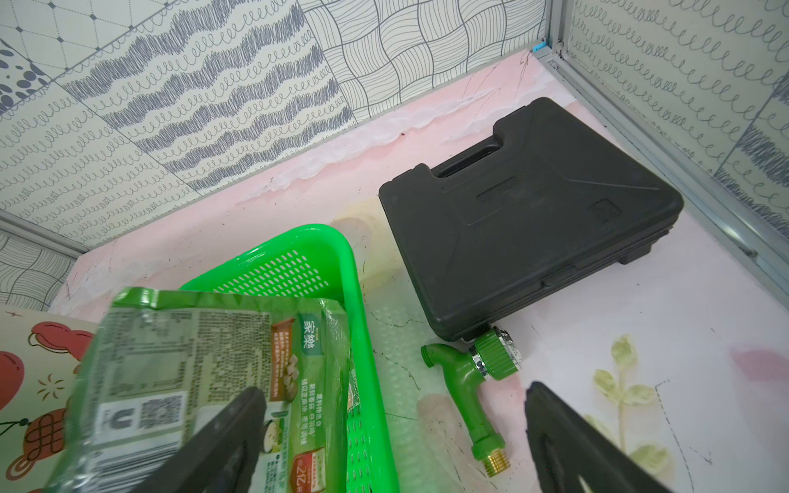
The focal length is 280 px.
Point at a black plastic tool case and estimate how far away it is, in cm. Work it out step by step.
Position in the image: (540, 206)
Endpoints: (406, 266), (630, 157)
Size in the image = sqrt((630 - 406)**2 + (266 - 157)**2) = 249 px
Real size ~ 22.5 cm
Depth = focal length * real size / size in the image = 280 * 22.5 / 249 = 25.3 cm
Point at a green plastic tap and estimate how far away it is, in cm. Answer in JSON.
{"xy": [491, 358], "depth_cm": 23.6}
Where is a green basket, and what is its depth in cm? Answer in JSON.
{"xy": [302, 264], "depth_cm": 32.9}
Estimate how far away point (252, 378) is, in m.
0.18
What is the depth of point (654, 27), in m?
0.34
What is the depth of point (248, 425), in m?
0.09
